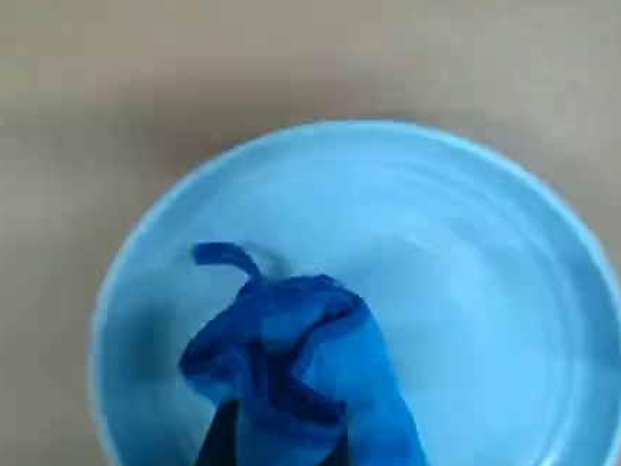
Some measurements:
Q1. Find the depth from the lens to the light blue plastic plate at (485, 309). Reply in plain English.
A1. It's about 20.7 centimeters away.

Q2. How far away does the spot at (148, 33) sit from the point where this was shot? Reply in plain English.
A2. About 20.4 centimeters from the camera.

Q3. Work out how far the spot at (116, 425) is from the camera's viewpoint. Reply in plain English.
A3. Maybe 21.1 centimeters.

